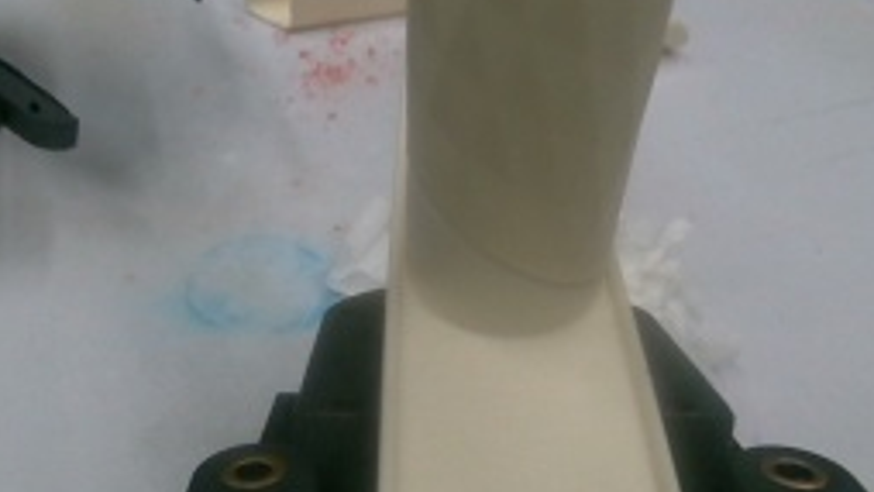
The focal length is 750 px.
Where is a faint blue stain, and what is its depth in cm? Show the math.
Pixel: (259, 290)
Edge pixels: (187, 283), (325, 283)
Size in pixels = 325 - 187 = 138 px
Physical size: about 4.4 cm
Depth = focal length * physical size / size in pixels = 750 * 4.4 / 138 = 23.9 cm
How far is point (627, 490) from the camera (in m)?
0.07
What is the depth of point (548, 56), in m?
0.07
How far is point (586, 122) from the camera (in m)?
0.08
